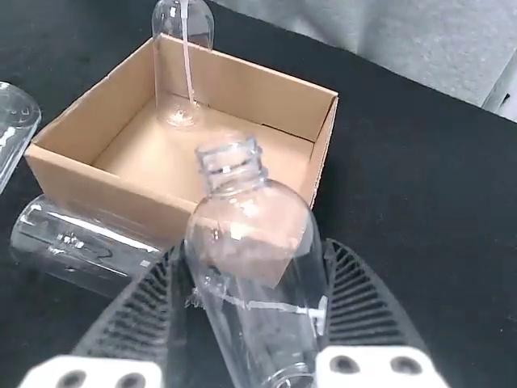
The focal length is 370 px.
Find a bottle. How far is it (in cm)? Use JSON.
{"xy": [254, 244], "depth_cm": 10.7}
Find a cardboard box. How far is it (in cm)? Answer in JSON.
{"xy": [105, 155], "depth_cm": 27.4}
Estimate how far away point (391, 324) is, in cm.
8.8
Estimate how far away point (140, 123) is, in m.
0.302
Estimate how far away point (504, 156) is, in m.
0.356
